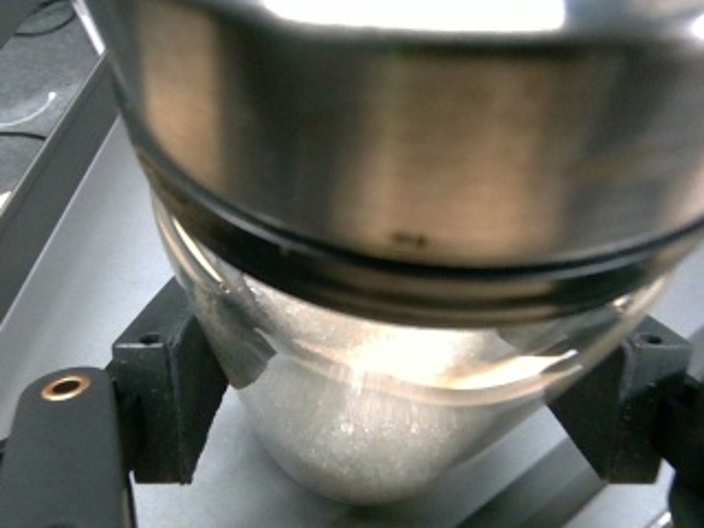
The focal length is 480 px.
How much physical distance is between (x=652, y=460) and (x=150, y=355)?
0.259 ft

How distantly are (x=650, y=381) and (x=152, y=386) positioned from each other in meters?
0.074

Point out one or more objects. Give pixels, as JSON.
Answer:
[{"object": "metal-lidded glass jar", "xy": [379, 364]}]

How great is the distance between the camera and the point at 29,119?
1.525 m

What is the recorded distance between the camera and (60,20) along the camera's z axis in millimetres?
1812

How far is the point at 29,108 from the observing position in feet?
5.085

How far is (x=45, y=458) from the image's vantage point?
0.052 m

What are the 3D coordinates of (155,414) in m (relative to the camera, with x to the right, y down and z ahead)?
(-0.029, 0.023, 0.070)

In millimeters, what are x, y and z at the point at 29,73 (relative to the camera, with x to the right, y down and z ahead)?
(-1159, -684, 1647)

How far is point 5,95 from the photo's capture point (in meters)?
1.583

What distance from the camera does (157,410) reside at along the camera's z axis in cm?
7.0

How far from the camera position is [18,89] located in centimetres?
160.1

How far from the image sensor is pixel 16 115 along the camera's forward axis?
60.35 inches
